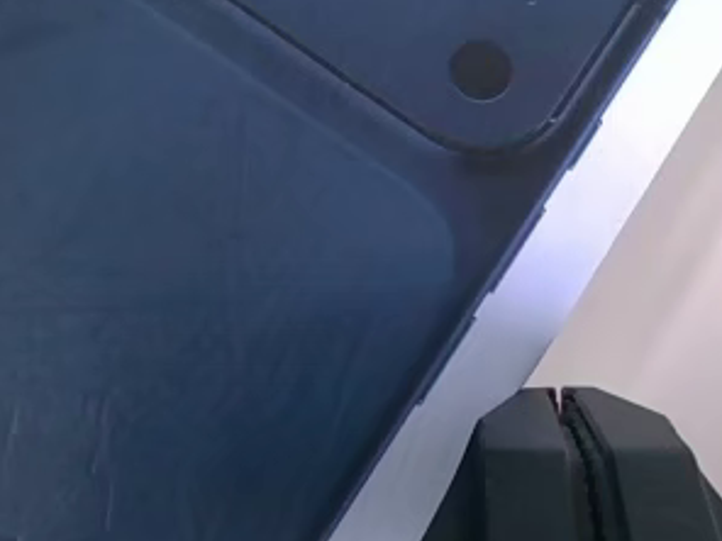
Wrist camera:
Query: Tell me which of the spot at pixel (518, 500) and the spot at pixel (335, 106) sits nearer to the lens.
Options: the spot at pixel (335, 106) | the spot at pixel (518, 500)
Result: the spot at pixel (518, 500)
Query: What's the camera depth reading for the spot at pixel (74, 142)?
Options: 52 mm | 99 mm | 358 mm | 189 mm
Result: 99 mm
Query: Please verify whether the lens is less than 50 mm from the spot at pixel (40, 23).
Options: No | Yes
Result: No
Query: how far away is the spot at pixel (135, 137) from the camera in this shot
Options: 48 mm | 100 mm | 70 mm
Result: 100 mm
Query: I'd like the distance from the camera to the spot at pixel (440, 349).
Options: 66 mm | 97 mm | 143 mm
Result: 97 mm
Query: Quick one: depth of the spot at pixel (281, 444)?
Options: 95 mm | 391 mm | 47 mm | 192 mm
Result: 95 mm
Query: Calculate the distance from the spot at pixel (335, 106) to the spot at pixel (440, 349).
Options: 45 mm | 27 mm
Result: 27 mm
